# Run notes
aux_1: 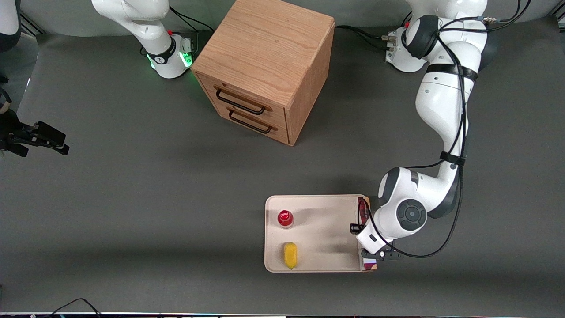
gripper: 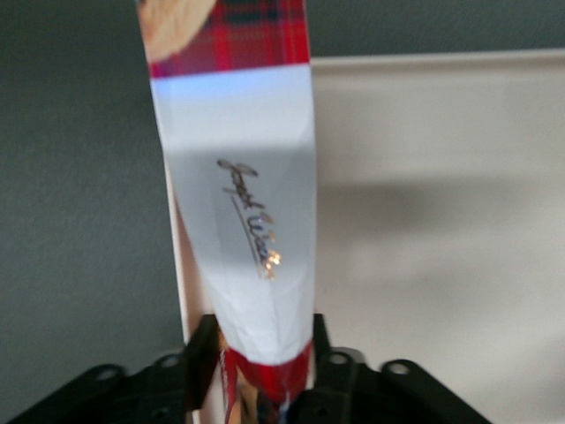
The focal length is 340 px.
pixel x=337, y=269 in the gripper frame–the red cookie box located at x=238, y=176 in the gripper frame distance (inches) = 5
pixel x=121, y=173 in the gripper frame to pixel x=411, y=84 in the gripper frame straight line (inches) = 6
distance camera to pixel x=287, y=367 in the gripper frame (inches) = 4
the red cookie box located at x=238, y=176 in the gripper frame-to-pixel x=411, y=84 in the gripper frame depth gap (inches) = 4
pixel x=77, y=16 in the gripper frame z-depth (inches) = 7
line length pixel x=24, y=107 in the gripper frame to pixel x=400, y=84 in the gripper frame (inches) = 8
